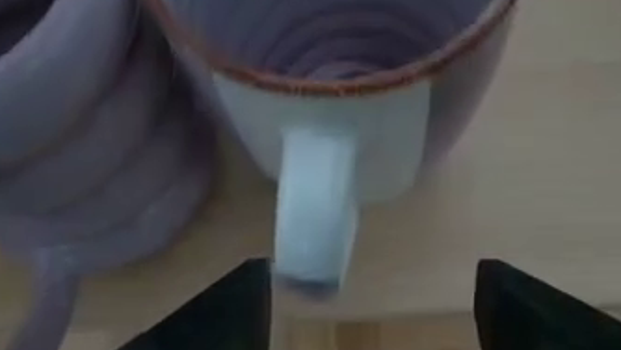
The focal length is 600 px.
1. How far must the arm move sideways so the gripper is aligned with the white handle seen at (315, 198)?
Taken left-right from the claw, the white handle seen at (315, 198) is located 1.3cm left.
